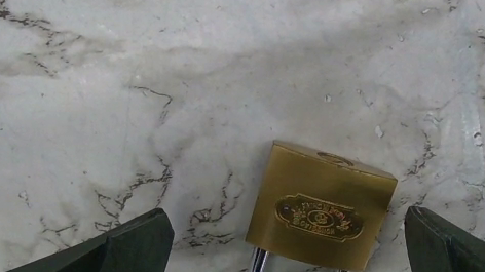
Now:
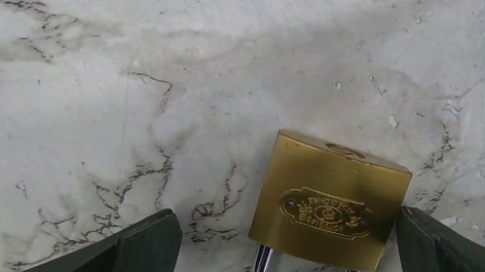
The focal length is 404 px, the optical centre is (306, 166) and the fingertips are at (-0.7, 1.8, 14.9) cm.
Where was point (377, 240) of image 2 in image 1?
[366, 242]
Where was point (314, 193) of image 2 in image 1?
[308, 199]
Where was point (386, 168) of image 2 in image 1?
[374, 175]
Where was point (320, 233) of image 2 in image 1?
[312, 236]
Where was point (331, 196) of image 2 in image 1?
[323, 201]
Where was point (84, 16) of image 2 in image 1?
[88, 33]
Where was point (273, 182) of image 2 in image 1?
[269, 189]
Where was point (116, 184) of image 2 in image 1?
[117, 192]
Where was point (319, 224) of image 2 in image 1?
[312, 227]
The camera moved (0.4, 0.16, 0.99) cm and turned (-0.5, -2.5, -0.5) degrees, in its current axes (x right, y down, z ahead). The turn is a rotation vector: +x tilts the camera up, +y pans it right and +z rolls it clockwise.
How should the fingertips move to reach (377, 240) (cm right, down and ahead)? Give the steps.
In image 1: (366, 242)
Lens distortion: small
With the camera's turn undone = (366, 242) rotated by (0.5, 2.5, 0.5) degrees = (383, 240)
Parallax in x = 383 - 377 = 6 px, too small to triangulate
Depth by eye ≈ 14.0 cm
Right of the camera = (x - centre x) * depth / focal length = (377 - 306) * 14.0 / 404 = 2.5 cm
Down from the camera = (y - centre y) * depth / focal length = (240 - 166) * 14.0 / 404 = 2.6 cm
Offset = (right, down, depth) - fingertips = (2.5, 2.6, 14.0) - (-0.7, 1.8, 14.9) = (3.2, 0.8, -0.9) cm
Between the fingers? maybe
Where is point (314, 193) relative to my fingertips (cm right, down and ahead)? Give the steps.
In image 1: (308, 199)
Lens distortion: small
With the camera's turn undone = (308, 199) rotated by (0.5, 2.5, 0.5) degrees = (325, 196)
Parallax in x = 325 - 314 = 11 px
Pixels from centre = 325 - 306 = 19 px
Depth = (focal length * move right - pixels from centre * move ahead) / parallax = (404 * 0.4 - 19 * 0.99) / 11 = (161.6 - 18.81) / 11 = 142.79 / 11 = 13.0 cm
Right of the camera = (x - centre x) * depth / focal length = (314 - 306) * 13.0 / 404 = 0.3 cm
Down from the camera = (y - centre y) * depth / focal length = (193 - 166) * 13.0 / 404 = 0.9 cm
Offset = (right, down, depth) - fingertips = (0.3, 0.9, 13.0) - (-0.7, 1.8, 14.9) = (1.0, -0.9, -1.9) cm
Between the fingers? no
